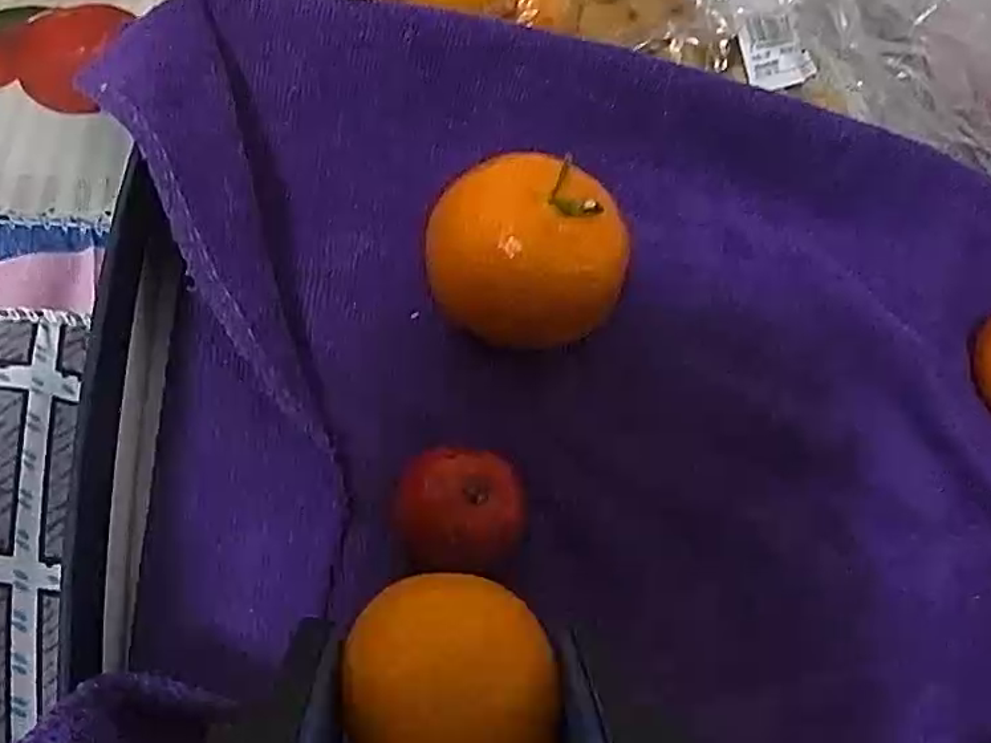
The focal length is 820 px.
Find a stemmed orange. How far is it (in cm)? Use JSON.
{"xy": [526, 250], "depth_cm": 15.5}
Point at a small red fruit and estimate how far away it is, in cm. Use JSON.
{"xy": [459, 508], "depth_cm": 14.3}
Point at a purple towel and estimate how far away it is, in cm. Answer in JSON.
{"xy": [795, 446], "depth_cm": 19.3}
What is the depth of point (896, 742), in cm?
16.6
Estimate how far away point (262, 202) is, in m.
0.170
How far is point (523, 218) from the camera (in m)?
0.155
